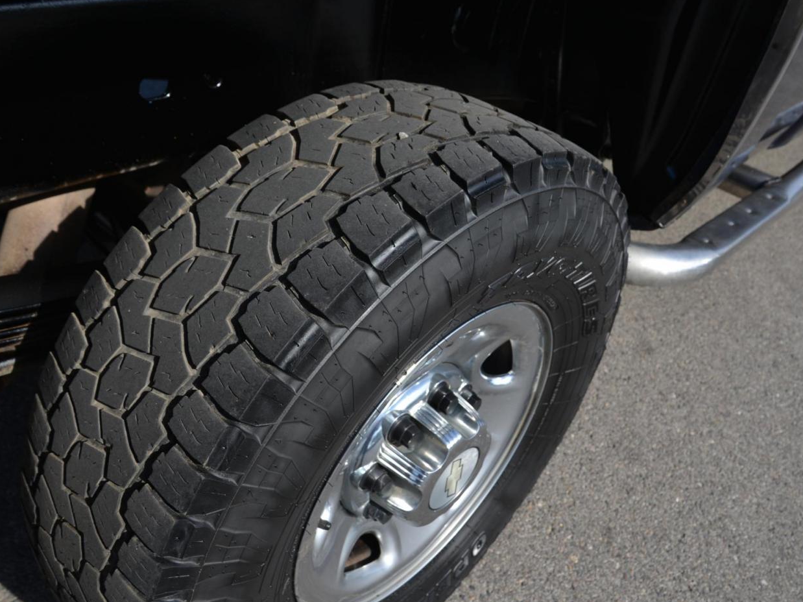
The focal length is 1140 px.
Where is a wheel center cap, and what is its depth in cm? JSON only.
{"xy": [454, 479], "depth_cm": 139.9}
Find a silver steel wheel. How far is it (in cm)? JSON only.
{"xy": [421, 463], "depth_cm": 132.1}
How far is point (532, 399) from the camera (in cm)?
148.8
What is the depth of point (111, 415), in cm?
110.5
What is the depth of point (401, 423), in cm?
128.9
